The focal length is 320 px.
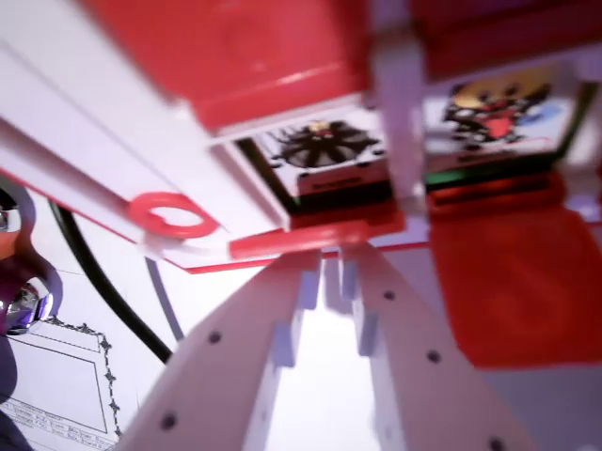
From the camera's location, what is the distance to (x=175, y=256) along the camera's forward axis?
91 mm

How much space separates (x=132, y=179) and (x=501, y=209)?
74mm

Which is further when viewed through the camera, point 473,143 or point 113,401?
point 113,401

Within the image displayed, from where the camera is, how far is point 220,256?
0.093 meters

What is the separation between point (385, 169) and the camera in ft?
0.230

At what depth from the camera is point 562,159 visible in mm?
62

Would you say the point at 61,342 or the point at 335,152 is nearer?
the point at 335,152

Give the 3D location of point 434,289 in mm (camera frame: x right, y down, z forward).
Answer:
(39, 23, 96)

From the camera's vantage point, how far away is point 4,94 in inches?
1.77

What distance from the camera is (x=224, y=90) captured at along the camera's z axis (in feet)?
0.143

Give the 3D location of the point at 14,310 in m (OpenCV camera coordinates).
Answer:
(-0.108, 0.037, 0.121)

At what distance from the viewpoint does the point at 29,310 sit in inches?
4.90

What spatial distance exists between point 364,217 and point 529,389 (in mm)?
79

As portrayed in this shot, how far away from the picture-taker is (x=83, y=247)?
9.4cm

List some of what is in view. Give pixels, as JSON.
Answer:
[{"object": "bench", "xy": [212, 300]}, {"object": "black cable", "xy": [98, 277]}]

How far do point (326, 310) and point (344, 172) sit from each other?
0.054 metres

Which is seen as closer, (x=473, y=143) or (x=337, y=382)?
(x=473, y=143)

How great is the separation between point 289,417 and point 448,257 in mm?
95
